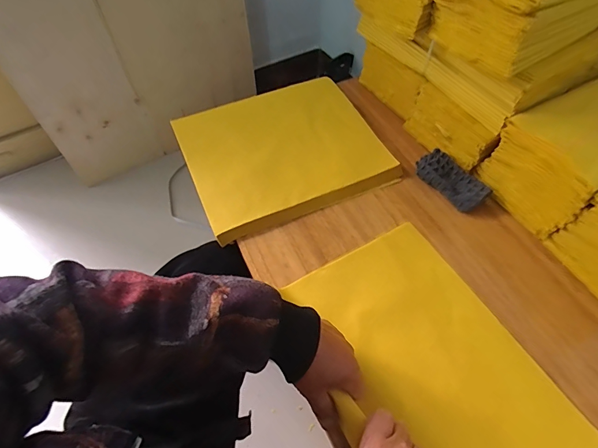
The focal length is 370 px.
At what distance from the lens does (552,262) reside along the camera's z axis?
49.6 centimetres

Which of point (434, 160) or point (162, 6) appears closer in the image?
point (434, 160)

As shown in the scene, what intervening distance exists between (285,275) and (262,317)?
0.175 metres

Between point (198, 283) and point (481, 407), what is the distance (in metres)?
0.322

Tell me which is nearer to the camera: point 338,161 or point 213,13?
point 338,161

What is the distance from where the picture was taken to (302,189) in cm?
55.2

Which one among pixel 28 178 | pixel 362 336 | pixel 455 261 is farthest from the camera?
pixel 28 178

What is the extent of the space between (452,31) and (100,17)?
0.820 metres

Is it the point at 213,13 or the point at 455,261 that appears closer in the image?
the point at 455,261

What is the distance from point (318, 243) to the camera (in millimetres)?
513

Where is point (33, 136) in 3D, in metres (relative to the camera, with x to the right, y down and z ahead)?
(-0.757, -0.250, 1.081)

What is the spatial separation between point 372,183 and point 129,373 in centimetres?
40.7

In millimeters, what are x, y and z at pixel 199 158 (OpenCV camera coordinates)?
(-154, -101, 581)

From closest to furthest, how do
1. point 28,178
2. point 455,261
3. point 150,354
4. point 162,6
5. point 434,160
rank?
point 150,354
point 455,261
point 434,160
point 162,6
point 28,178

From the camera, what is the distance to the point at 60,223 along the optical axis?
117.0 centimetres

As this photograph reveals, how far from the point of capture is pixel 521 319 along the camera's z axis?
456mm

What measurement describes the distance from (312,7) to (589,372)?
1.218m

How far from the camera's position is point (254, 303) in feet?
1.044

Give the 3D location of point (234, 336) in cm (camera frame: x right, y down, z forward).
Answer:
(-5.3, 9.4, 31.3)

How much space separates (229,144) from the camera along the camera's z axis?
0.602 metres

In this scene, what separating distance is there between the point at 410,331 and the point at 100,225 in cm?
104.4

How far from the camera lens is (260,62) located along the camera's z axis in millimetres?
1266

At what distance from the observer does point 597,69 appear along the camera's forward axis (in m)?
0.548
